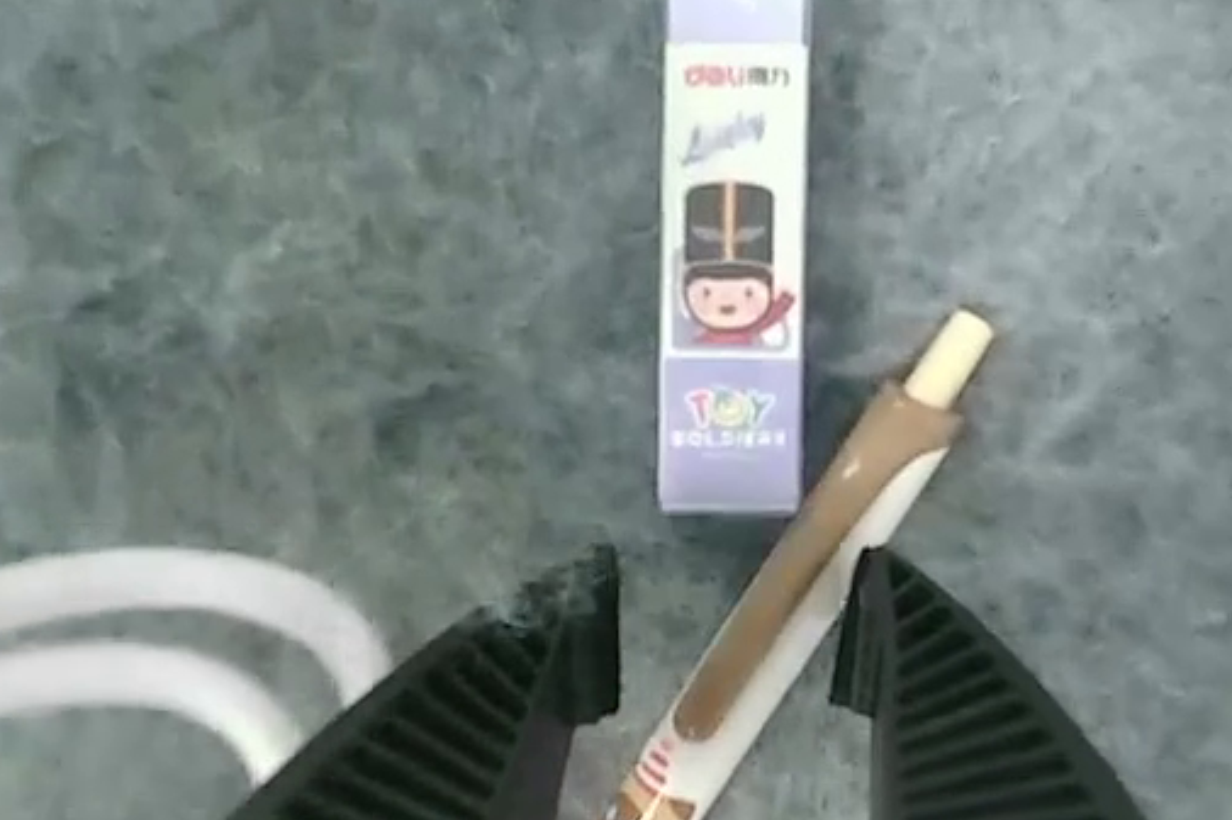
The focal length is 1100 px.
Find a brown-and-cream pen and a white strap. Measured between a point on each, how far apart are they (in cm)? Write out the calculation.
Brown-and-cream pen: pixel (872, 458), depth ≈ 13.2 cm
White strap: pixel (101, 587), depth ≈ 15.3 cm
Gap across the image ≈ 10.5 cm
Depth gap = 15.3 − 13.2 = 2.1 cm
Straight-line distance = √(gap across the image² + depth gap²) = √(10.5² + 2.1²) = 10.7 cm
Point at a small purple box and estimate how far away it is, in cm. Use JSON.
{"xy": [734, 237], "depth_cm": 12.5}
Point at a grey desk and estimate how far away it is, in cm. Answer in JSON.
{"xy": [198, 115], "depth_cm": 15.2}
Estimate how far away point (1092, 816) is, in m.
0.089
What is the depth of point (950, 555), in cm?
14.2
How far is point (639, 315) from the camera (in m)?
0.148
